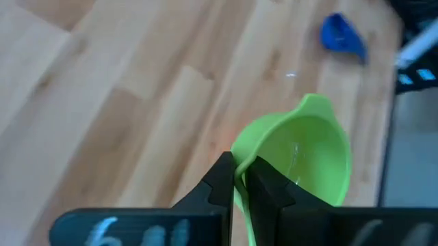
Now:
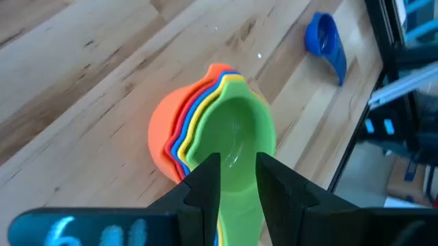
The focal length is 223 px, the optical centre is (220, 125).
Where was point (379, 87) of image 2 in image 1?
[404, 44]
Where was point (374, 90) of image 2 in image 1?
[399, 49]
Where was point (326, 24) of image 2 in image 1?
[338, 23]
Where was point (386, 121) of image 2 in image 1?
[421, 71]
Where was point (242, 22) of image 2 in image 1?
[269, 54]
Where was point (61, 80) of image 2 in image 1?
[174, 157]
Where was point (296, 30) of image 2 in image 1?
[312, 36]
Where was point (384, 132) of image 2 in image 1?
[423, 80]
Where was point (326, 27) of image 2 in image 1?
[338, 26]
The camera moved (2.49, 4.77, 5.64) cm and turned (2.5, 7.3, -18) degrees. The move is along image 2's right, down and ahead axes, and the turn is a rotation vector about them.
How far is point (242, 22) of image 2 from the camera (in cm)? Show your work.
Same point in image 1: (269, 54)
Lens distortion: small
Corrected for the turn = (269, 54) rotated by (-2.5, -7.3, 18) degrees = (257, 80)
Shift in y = 80 - 22 = 58 px
Pixels from centre = 80 - 125 = -45 px
Depth = (focal length · move down - pixels from centre · move ahead) / shift = (223 · 4.77 - (-45) · 5.64) / 58 = (1063.71 - (-253.8)) / 58 = 1317.51 / 58 = 22.7 cm
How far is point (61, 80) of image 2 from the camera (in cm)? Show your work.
Same point in image 1: (174, 157)
Lens distortion: small
Corrected for the turn = (174, 157) rotated by (-2.5, -7.3, 18) degrees = (134, 147)
Shift in x = 134 - 61 = 73 px
Pixels from centre = 134 - 220 = -86 px
Depth = (focal length · move right - pixels from centre · move ahead) / shift = (223 · 2.49 - (-86) · 5.64) / 73 = (555.27 - (-485.04)) / 73 = 1040.31 / 73 = 14.3 cm
